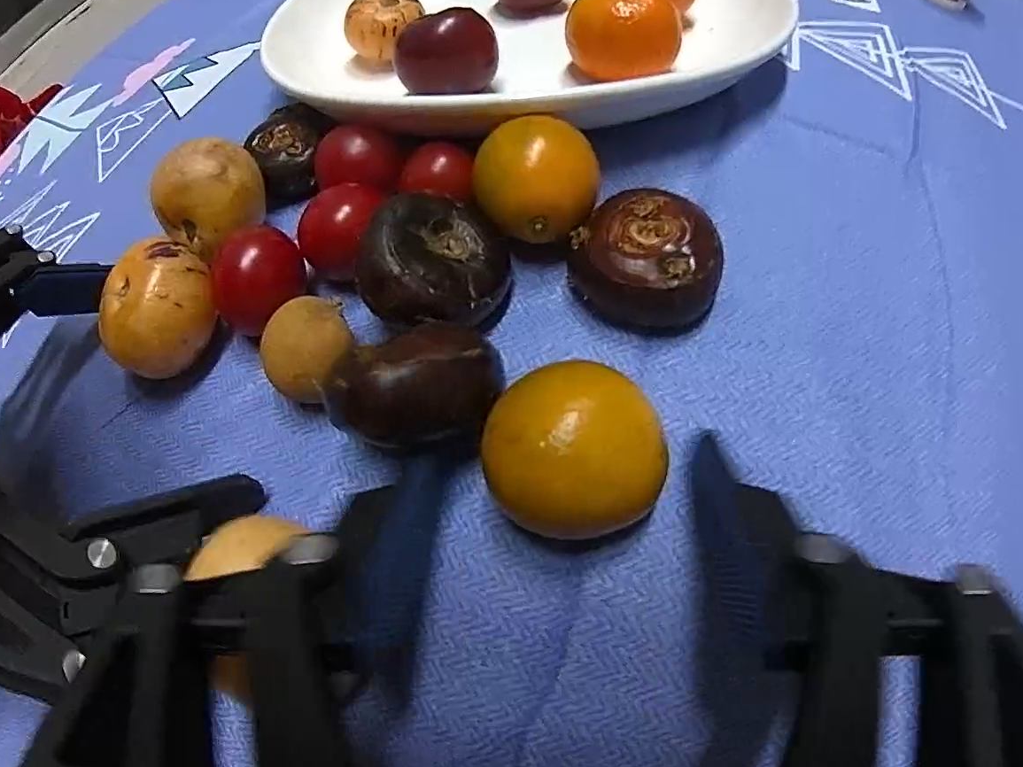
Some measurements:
Q1. From this view, does the smooth yellow-orange fruit @ [574, 460] appear wider than 8 centimetres? Answer yes or no.
A1. no

Q2. Does sliding the smooth yellow-orange fruit @ [574, 460] across to the tan round fruit @ [205, 188] bring it closer to the camera or take it farther from the camera?
A2. farther

Q3. Moving the smooth yellow-orange fruit @ [574, 460] toward the tan round fruit @ [205, 188]: is that a move to the left or to the right in this view?
A3. left

Q4. left or right: which way does the tan round fruit @ [205, 188] go to reach the white plate @ [741, 24]?
A4. right

Q5. If someone slid the tan round fruit @ [205, 188] over to the smooth yellow-orange fruit @ [574, 460], would it travel up or down in the frame?
A5. down

Q6. hey, quick one: if someone slid the smooth yellow-orange fruit @ [574, 460] over to the white plate @ [741, 24], would it be getting closer to the camera or farther from it?
A6. farther

Q7. Which way does the tan round fruit @ [205, 188] have to go in the picture to reach the white plate @ [741, 24]? Up or down?
A7. up

